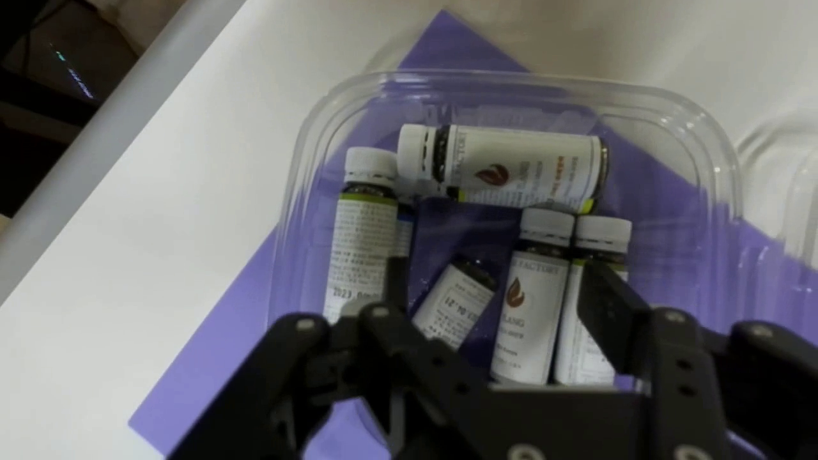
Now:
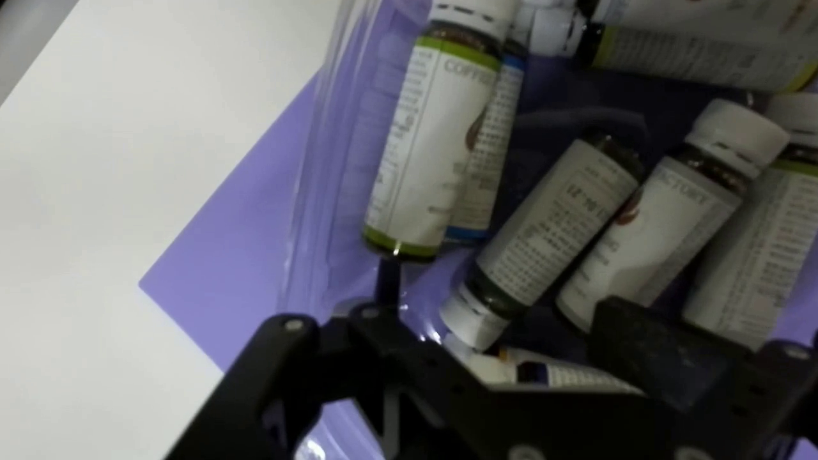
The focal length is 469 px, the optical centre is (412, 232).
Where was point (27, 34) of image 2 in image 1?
[34, 233]
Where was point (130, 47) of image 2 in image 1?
[117, 233]
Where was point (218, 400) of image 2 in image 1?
on the gripper
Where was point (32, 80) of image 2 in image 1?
[37, 266]
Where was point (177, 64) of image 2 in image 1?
[155, 242]
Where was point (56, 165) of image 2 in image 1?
[55, 331]
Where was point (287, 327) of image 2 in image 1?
on the gripper
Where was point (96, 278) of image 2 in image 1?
[88, 424]
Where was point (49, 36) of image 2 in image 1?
[52, 232]
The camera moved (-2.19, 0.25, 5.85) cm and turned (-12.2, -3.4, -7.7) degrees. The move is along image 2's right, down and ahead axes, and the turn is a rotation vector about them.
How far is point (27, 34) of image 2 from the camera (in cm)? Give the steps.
Same point in image 1: (34, 233)
Lens distortion: small
Corrected for the turn = (34, 233) rotated by (12.2, 3.4, 7.7) degrees = (76, 85)
Parallax in y = 85 - 34 = 51 px
Pixels from centre = 85 - 232 = -147 px
Depth = (focal length · move down - pixels from centre · move ahead) / parallax = (469 · 0.25 - (-147) · 5.85) / 51 = (117.25 - (-859.95)) / 51 = 977.2 / 51 = 19.2 cm
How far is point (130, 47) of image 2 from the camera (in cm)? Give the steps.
Same point in image 1: (117, 233)
Lens distortion: small
Corrected for the turn = (117, 233) rotated by (12.2, 3.4, 7.7) degrees = (155, 96)
Parallax in y = 96 - 47 = 49 px
Pixels from centre = 96 - 232 = -136 px
Depth = (focal length · move down - pixels from centre · move ahead) / parallax = (469 · 0.25 - (-136) · 5.85) / 49 = (117.25 - (-795.6)) / 49 = 912.85 / 49 = 18.6 cm
